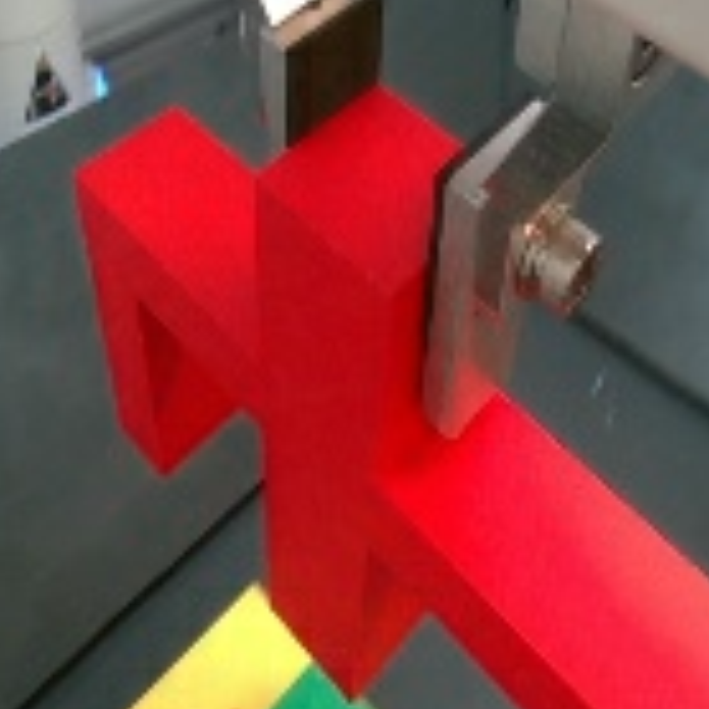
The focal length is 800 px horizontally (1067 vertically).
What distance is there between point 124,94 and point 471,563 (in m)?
0.431

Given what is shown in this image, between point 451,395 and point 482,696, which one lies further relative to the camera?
point 482,696

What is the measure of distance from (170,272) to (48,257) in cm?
32.7

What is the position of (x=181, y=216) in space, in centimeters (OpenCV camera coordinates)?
(-3.8, -2.2, 17.7)

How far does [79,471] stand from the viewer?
1.498ft

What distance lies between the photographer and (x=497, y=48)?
714 mm

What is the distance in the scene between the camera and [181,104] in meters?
0.525

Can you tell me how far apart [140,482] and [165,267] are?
329 mm

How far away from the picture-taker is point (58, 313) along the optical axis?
46.3cm

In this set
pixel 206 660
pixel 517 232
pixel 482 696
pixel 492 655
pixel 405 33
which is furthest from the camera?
pixel 405 33

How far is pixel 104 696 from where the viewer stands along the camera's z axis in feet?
1.432

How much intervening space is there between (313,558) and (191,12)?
2.894 feet

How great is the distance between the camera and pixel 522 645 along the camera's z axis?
0.124 metres

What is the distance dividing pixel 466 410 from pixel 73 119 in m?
0.411

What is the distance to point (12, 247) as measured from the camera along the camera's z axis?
0.452 metres

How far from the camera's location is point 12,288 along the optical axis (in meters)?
0.449

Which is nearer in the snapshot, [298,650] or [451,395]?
[451,395]

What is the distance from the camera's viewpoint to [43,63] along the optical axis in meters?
0.586

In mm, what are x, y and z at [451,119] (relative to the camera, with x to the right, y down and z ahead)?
(78, -141, 669)

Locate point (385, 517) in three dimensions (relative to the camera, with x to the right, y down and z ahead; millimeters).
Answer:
(5, 22, 140)

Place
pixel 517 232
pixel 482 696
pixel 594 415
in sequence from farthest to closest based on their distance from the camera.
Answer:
pixel 594 415 > pixel 482 696 > pixel 517 232

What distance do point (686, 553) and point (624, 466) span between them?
0.065 m
